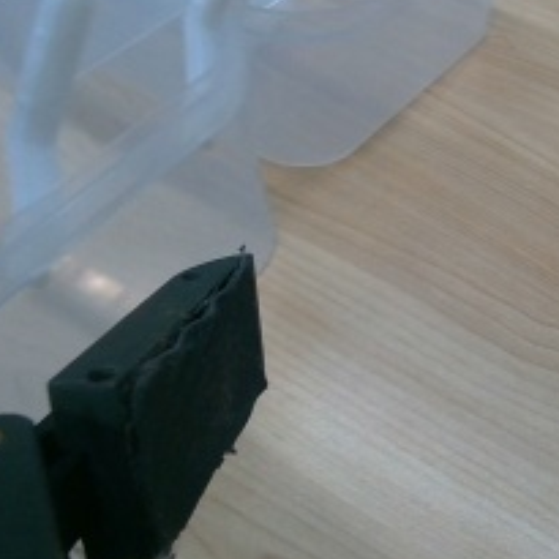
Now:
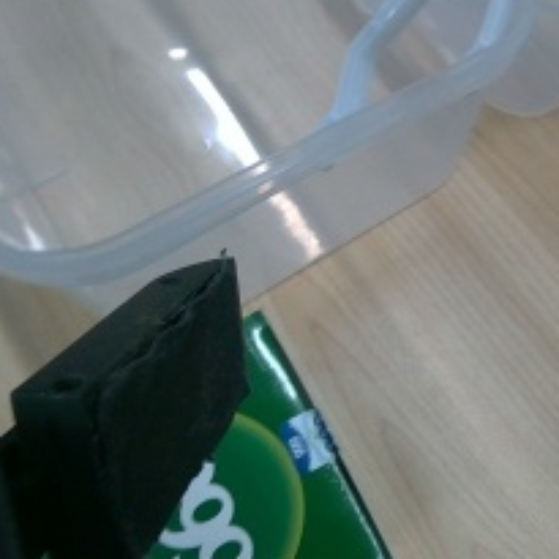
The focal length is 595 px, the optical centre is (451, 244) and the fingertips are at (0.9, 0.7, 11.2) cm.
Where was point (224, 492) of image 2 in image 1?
out of view
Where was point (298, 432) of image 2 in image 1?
out of view
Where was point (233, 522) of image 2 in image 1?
out of view
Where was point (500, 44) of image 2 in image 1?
[215, 74]
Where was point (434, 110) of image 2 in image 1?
[180, 160]
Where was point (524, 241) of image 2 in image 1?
[373, 290]
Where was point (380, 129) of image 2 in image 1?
[113, 196]
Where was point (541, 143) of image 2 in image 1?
[361, 185]
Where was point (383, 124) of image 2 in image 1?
[113, 188]
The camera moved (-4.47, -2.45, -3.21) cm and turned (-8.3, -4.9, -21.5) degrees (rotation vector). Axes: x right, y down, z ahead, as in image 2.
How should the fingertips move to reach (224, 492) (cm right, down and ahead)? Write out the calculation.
Same point in image 1: out of view, so can't triangulate
Estimated depth ≈ 15.3 cm
Right of the camera = (x - centre x) * depth / focal length = (224 - 451) * 15.3 / 595 = -5.8 cm
Down from the camera = (y - centre y) * depth / focal length = (492 - 244) * 15.3 / 595 = 6.4 cm
From the fingertips = (right, down, depth) - fingertips = (-5.8, 6.4, 15.3) - (0.9, 0.7, 11.2) = (-6.7, 5.7, 4.1) cm
Between the fingers? no
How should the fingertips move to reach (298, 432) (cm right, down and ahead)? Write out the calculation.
Same point in image 1: out of view, so can't triangulate
Estimated depth ≈ 16.2 cm
Right of the camera = (x - centre x) * depth / focal length = (298 - 451) * 16.2 / 595 = -4.2 cm
Down from the camera = (y - centre y) * depth / focal length = (432 - 244) * 16.2 / 595 = 5.1 cm
From the fingertips = (right, down, depth) - fingertips = (-4.2, 5.1, 16.2) - (0.9, 0.7, 11.2) = (-5.1, 4.4, 5.0) cm
Between the fingers? no
